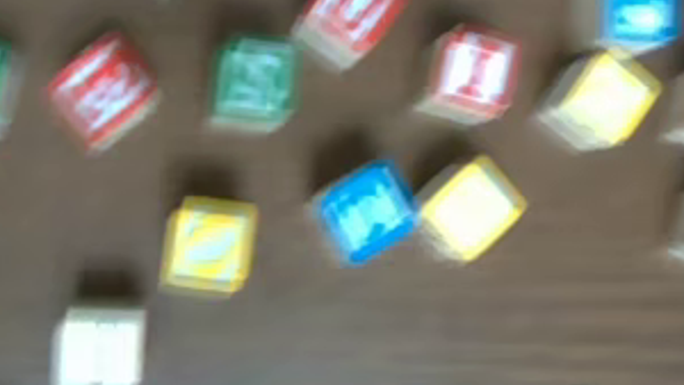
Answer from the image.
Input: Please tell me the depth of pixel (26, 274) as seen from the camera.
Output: The camera is 30.1 cm from pixel (26, 274).
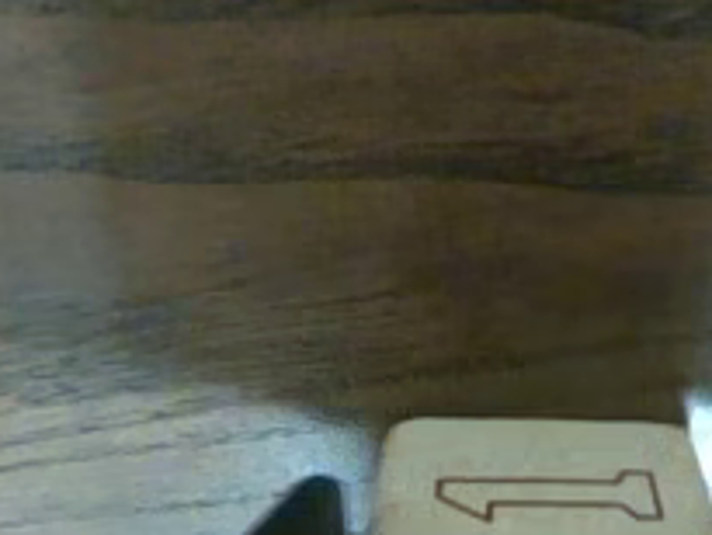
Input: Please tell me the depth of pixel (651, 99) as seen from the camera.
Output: The camera is 9.7 cm from pixel (651, 99).
